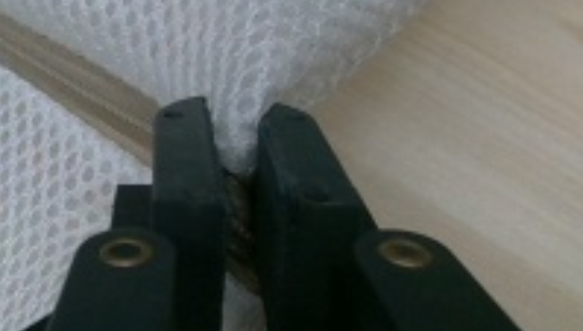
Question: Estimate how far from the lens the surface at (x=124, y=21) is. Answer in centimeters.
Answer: The surface at (x=124, y=21) sits 12.7 centimeters from the camera.

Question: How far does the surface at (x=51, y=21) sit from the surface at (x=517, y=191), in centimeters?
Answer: The vector from the surface at (x=517, y=191) to the surface at (x=51, y=21) has a length of 13.1 centimeters.

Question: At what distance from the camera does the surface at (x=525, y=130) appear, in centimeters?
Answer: The distance between the lens and the surface at (x=525, y=130) is 19.3 centimeters.

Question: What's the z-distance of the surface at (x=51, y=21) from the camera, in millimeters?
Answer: The z-distance from the camera to the surface at (x=51, y=21) is 142 millimeters.

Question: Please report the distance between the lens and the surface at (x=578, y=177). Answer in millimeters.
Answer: The z-distance from the camera to the surface at (x=578, y=177) is 190 millimeters.

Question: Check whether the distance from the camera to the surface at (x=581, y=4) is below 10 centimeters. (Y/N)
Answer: N

